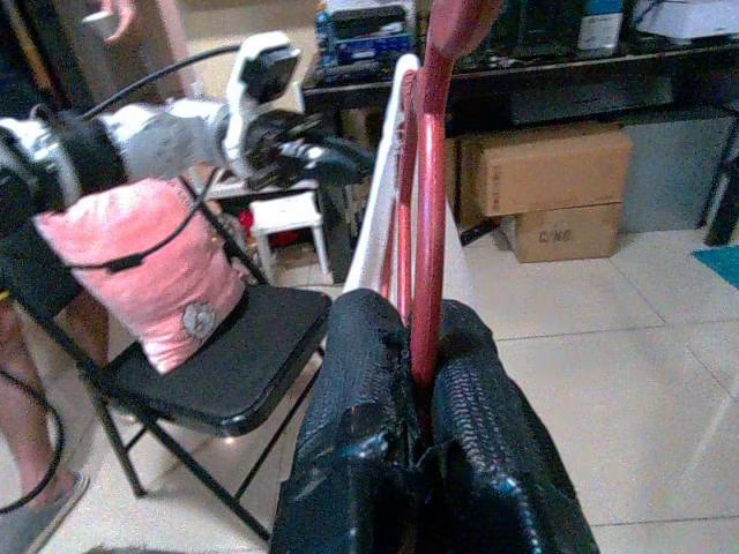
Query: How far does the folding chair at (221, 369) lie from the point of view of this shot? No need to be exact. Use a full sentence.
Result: The camera is separated from the folding chair at (221, 369) by 90 cm.
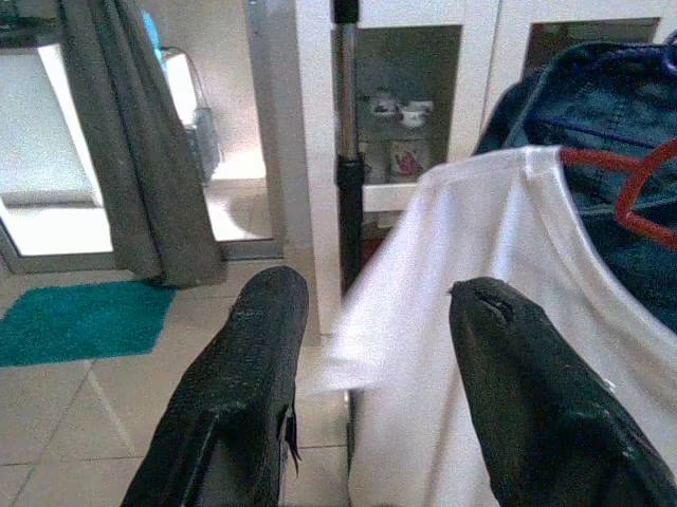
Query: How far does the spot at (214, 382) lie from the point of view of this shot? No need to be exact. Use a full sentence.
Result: The camera is separated from the spot at (214, 382) by 6 cm.
